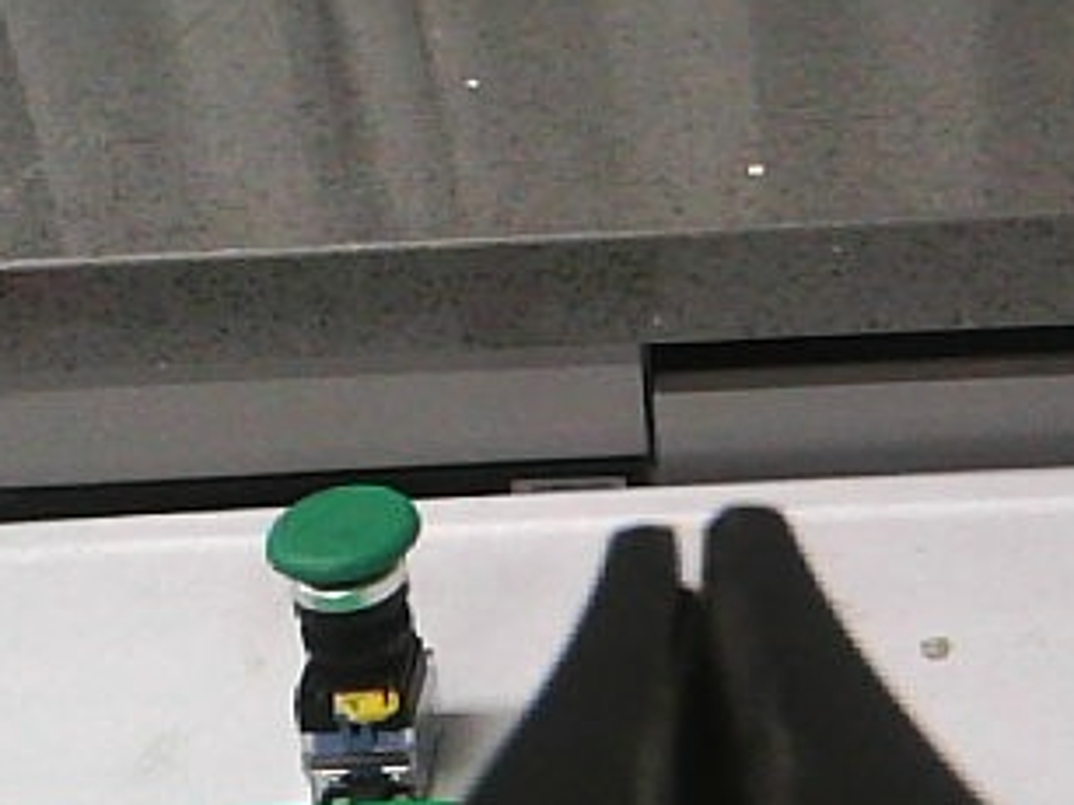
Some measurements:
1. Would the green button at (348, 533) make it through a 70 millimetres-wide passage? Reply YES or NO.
YES.
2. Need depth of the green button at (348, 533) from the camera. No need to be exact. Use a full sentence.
From the lens, the green button at (348, 533) is about 429 millimetres away.
